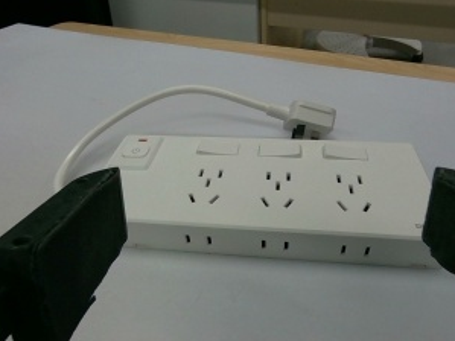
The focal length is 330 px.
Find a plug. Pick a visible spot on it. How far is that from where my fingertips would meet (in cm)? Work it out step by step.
Where the fingertips would meet: at (270, 177), depth: about 11.2 cm
Plug: at (311, 116), depth: about 25.3 cm
Forward = object depth - fingertip depth = 25.3 - 11.2 = 14.1 cm
Right of the fingertips: about 4.2 cm
Down from the fingertips: about -3.8 cm
Total distance = sqrt(forward^2 + right^2 + down^2) = sqrt(14.1^2 + 4.2^2 + (-3.8)^2) = 15.2 cm
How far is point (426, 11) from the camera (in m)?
1.215
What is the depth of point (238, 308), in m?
0.168
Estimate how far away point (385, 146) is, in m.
0.230
